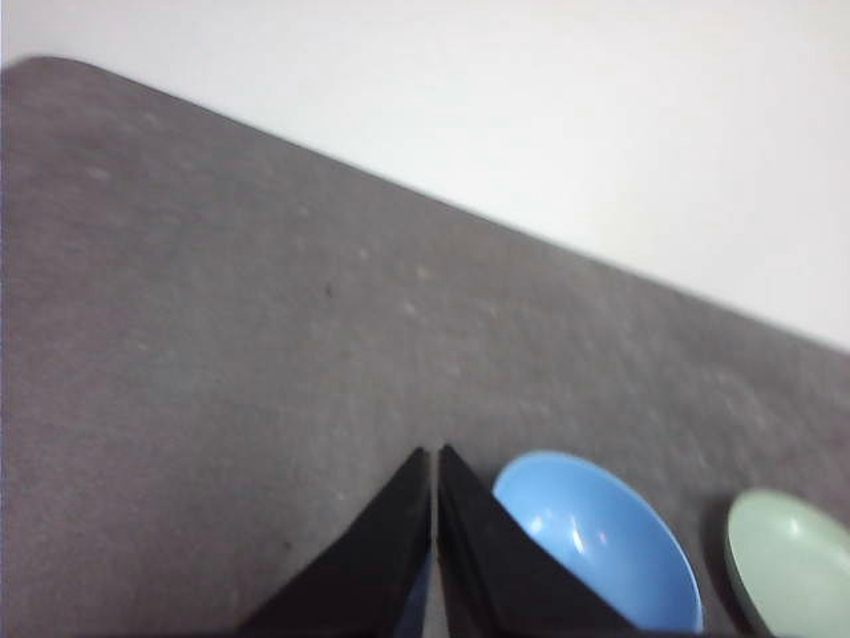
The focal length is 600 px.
[request] I need the approach-axis distance from the fingertips to the blue bowl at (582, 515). Give it in inches.
[reply] around 8.9in
[request] Should the hand be moved left or right to match up with the blue bowl?
[reply] right
[request] vertical offset, wrist-cam image, gripper line to the blue bowl
Give it in inches.
[reply] down: 7.6in
